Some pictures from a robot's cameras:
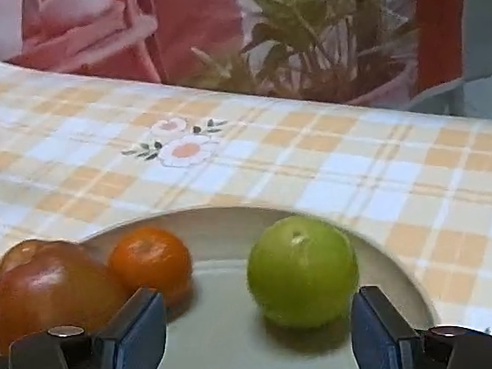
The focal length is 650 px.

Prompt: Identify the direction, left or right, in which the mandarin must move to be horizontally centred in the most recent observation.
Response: Right

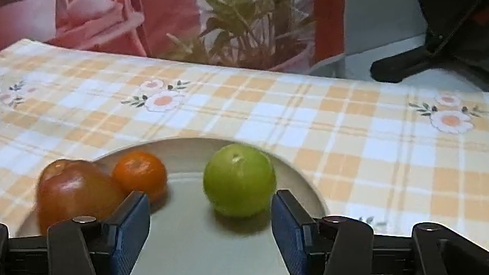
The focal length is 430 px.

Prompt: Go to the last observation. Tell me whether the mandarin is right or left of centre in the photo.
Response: Left

